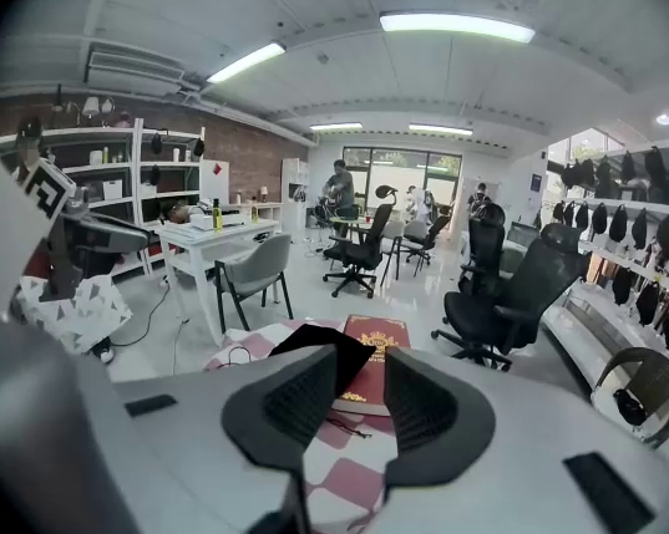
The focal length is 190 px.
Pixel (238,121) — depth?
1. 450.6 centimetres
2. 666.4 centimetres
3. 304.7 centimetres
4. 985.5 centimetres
3
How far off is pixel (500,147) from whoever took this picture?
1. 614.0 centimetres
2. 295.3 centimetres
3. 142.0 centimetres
2
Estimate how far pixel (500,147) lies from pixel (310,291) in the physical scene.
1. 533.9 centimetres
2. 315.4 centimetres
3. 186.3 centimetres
1
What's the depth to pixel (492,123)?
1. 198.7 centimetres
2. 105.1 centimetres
1
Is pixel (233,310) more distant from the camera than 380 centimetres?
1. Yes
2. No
2
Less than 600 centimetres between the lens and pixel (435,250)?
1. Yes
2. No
1
